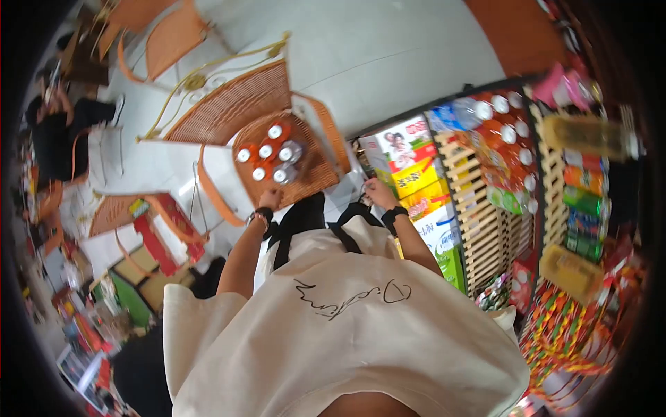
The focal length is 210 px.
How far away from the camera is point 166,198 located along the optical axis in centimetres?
86.8

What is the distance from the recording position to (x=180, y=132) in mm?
484

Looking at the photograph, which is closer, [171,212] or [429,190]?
[429,190]

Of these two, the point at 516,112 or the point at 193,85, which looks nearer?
the point at 193,85

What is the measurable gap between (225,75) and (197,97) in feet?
0.29

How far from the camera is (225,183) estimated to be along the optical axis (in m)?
1.35

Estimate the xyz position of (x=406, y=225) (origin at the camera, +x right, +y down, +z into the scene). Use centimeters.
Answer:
(18.1, 5.2, 48.6)

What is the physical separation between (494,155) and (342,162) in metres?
0.53

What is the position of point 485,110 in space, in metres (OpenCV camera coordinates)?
(0.349, -0.210, 0.350)

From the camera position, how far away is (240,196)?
1.37m

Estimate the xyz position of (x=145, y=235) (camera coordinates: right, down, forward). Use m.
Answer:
(-1.076, 0.183, 0.872)

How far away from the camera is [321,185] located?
94.5 centimetres

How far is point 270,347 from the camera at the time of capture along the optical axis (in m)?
0.16

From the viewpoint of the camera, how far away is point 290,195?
95.5cm

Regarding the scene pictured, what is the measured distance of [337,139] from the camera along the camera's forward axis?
0.71 metres

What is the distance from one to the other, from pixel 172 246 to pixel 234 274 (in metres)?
0.99

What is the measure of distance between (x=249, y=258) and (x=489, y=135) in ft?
2.21

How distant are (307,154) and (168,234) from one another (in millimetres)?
950

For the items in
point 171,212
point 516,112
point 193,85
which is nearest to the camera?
point 193,85

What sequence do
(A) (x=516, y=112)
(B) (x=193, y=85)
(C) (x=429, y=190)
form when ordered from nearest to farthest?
(B) (x=193, y=85)
(A) (x=516, y=112)
(C) (x=429, y=190)

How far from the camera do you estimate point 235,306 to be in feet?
0.72

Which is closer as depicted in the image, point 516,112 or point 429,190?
point 516,112

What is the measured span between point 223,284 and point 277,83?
21.14 inches
